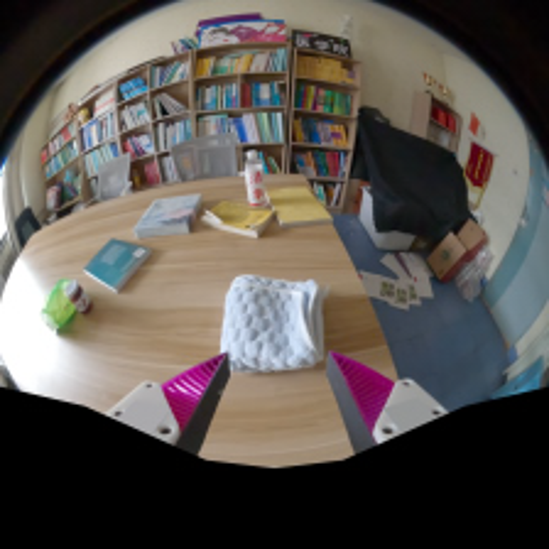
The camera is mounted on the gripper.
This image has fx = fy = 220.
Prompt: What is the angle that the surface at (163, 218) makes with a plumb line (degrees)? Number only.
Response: 88

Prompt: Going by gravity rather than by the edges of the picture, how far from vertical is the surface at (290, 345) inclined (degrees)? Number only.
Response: 80

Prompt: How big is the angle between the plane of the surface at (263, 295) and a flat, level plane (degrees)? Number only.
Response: 11

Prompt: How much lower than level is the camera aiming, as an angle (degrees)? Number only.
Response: 46

